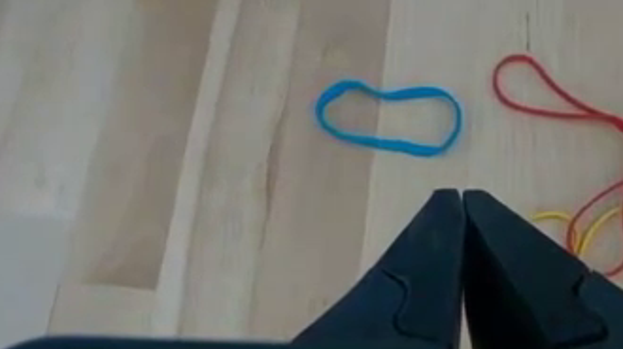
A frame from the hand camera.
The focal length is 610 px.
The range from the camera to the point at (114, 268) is 30 centimeters.
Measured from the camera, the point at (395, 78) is 31 centimeters away.
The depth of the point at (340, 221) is 30 centimeters.
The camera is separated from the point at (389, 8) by 32 centimeters.
